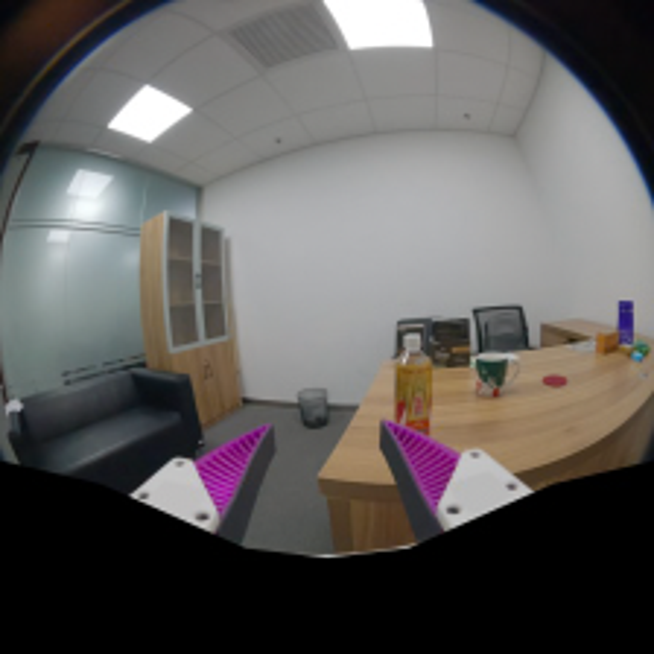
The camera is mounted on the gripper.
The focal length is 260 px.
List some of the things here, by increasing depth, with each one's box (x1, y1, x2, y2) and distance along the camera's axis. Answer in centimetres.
- plastic drink bottle: [394, 333, 432, 435], 40.0 cm
- green and white mug: [473, 353, 520, 397], 50.2 cm
- black office chair: [473, 304, 531, 353], 141.9 cm
- wooden cabinet: [140, 213, 242, 426], 179.8 cm
- mesh trash can: [298, 388, 330, 429], 195.9 cm

